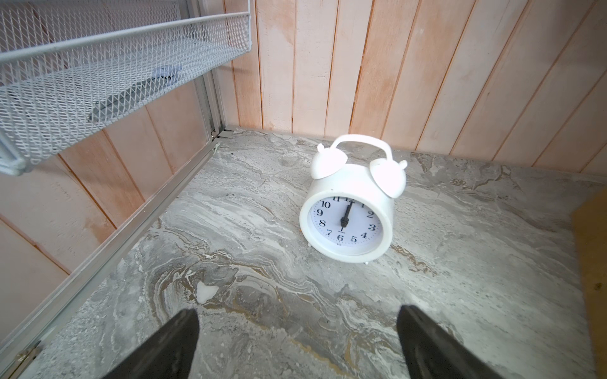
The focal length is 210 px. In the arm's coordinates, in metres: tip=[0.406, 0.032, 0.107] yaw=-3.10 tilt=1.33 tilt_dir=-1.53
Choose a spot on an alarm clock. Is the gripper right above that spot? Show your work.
Alarm clock: at (346, 216)
Spot straight below the gripper: (295, 370)
Gap right in the image ≈ 0.045 m
Gap up in the image ≈ 0.094 m
Image right, in the arm's axes = (cos(yaw), sin(yaw)) = (cos(-3.10), sin(-3.10)) = (-0.999, -0.042)
Image up, in the arm's axes = (-sin(yaw), cos(yaw)) = (0.042, -0.999)
Move = gap right * image right + gap up * image up = 0.045 * (-0.999, -0.042) + 0.094 * (0.042, -0.999) = (-0.041, -0.096) m
Target = tip + move = (0.406, 0.032) + (-0.041, -0.096) = (0.365, -0.064) m
Distance to move = sqrt((-0.041)^2 + (-0.096)^2) = 0.104 m
Lined up (within 0.02 m)? 0.104 >= 0.02, so no
